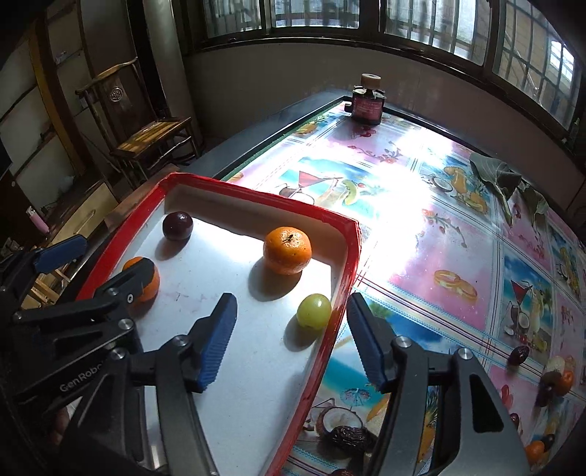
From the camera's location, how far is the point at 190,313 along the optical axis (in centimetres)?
15.9

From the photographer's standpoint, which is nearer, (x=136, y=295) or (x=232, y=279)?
(x=136, y=295)

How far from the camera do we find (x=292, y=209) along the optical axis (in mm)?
191

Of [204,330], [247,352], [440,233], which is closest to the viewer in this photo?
[204,330]

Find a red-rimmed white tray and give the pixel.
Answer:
(344, 278)

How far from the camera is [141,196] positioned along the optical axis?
2.266ft

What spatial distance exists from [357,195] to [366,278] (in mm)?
100

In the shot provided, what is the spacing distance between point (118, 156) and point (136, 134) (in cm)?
22.4

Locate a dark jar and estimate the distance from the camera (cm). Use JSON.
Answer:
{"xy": [367, 100], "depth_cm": 31.1}

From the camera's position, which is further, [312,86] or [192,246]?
[312,86]

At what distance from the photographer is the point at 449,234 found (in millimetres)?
200

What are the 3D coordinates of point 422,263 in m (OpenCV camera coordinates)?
(0.123, 0.021, 0.183)

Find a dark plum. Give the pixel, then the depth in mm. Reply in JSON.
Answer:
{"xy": [177, 226], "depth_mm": 184}

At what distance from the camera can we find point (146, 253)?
191 millimetres

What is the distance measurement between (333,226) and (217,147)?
22.9cm

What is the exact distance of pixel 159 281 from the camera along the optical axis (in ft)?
0.54

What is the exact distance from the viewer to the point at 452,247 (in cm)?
19.1

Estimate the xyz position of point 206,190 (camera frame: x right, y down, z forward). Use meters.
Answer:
(-0.085, -0.051, 0.212)

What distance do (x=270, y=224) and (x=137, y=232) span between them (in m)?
0.14

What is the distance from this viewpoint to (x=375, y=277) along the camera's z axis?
17.9cm

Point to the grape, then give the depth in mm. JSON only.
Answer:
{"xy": [313, 311], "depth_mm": 145}
